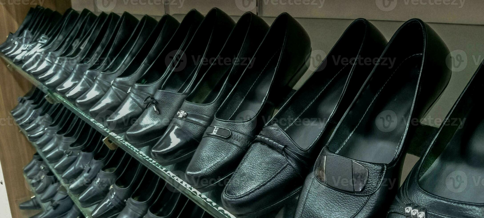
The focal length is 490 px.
[request] How long is the women's dress shoe at pixel (250, 103) physically?
[reply] 24.5 centimeters.
